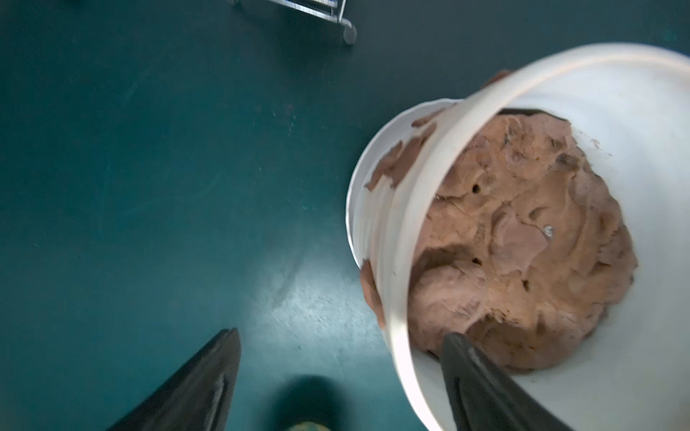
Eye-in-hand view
### Camera-to-soil mass at column 522, row 242 range?
16 centimetres.

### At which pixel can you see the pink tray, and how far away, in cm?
I don't see any pink tray in this image.

